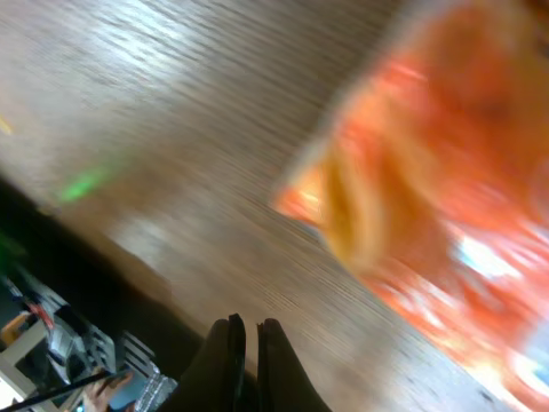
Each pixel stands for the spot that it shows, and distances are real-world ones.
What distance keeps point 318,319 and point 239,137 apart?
0.077 meters

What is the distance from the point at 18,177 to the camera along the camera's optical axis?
0.690 ft

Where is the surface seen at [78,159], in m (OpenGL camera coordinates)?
(-0.091, 0.021, -0.164)

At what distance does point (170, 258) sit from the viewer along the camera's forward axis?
174 millimetres

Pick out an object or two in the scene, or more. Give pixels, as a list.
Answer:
- orange packet (474,196)

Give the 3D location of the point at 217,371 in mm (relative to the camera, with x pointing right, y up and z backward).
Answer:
(-10, -30, -66)

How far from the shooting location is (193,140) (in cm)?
12.0

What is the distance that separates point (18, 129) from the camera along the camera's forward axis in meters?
0.176

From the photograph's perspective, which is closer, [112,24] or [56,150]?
[112,24]

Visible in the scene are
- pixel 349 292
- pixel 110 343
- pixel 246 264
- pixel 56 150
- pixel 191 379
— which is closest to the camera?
pixel 191 379

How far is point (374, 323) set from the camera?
129 millimetres

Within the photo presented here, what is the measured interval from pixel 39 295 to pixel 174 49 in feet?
0.635

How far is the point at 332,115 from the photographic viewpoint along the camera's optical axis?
0.301ft

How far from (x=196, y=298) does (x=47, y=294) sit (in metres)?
0.101

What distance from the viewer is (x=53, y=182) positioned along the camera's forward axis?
0.191 m

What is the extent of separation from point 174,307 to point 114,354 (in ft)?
0.170

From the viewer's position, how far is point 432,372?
0.423 ft

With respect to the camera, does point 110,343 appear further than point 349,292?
Yes
